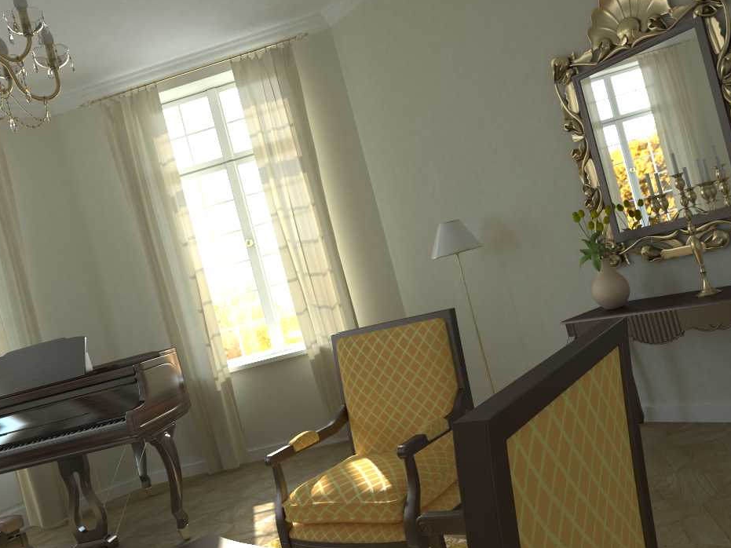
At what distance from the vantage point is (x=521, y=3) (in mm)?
4483

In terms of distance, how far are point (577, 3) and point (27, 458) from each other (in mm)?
4263

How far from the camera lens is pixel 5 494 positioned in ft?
18.9

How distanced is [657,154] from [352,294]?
2885mm

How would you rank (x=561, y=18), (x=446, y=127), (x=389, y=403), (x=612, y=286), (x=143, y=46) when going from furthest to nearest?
(x=143, y=46) > (x=446, y=127) > (x=561, y=18) > (x=612, y=286) > (x=389, y=403)

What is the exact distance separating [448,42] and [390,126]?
0.89 m

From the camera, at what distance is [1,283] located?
578 centimetres

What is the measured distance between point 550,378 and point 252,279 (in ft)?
18.6

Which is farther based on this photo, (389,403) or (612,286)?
(612,286)

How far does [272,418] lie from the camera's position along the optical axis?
6166mm

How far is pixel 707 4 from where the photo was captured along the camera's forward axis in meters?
3.59

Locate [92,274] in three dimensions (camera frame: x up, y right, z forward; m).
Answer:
(0.00, -2.50, 6.37)

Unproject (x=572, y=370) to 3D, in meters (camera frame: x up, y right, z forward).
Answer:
(-0.15, 0.32, 1.06)

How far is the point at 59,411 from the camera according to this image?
14.2ft

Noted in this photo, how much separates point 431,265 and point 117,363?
2.48 m

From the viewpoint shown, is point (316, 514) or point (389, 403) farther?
point (389, 403)

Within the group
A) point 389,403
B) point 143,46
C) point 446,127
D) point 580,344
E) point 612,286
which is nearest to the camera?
point 580,344

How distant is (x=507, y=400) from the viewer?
34.3 inches

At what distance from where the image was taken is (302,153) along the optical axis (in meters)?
5.90

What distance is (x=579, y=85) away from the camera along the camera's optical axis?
4.21 metres

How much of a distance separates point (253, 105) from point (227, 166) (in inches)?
28.6

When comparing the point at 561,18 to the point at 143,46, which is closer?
the point at 561,18

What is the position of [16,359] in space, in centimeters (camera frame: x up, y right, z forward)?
(-56, -227, 453)
